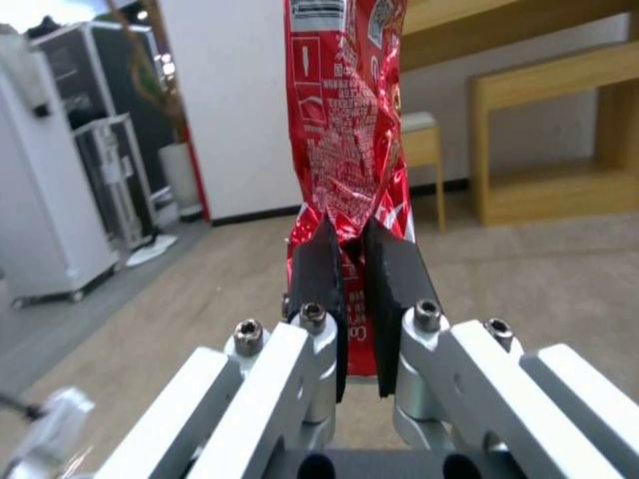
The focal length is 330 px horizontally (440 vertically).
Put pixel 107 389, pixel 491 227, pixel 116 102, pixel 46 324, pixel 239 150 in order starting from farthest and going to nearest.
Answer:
pixel 116 102
pixel 239 150
pixel 46 324
pixel 491 227
pixel 107 389

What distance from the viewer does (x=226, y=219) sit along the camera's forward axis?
2371mm

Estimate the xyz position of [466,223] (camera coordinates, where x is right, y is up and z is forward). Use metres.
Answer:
(0.697, 0.061, 1.550)

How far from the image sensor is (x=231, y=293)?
1.55m

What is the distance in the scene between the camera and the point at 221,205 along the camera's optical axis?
235.4 centimetres

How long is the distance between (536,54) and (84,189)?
252.4cm

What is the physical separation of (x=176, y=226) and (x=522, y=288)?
99.76 inches

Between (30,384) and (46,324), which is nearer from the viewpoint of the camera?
(30,384)

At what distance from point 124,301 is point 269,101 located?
120.8 cm

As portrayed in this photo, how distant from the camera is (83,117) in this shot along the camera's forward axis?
2.52m

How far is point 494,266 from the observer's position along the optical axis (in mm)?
1220

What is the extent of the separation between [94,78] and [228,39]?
1.30 metres

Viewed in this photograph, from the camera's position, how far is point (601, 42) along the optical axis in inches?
61.06

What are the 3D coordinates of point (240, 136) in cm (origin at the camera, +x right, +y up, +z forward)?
(-53.3, 52.5, 216.2)

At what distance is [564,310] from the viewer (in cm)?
95.8

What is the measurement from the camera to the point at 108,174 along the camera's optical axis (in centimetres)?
218.6

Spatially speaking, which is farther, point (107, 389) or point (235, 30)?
point (235, 30)

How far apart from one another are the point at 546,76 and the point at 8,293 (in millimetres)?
2994

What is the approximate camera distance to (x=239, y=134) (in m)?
2.16

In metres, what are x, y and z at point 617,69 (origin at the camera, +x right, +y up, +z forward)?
(1.127, 0.489, 1.232)

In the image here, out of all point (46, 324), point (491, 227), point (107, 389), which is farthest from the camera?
point (46, 324)

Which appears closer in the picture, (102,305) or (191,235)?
(102,305)

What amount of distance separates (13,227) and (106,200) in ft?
1.79
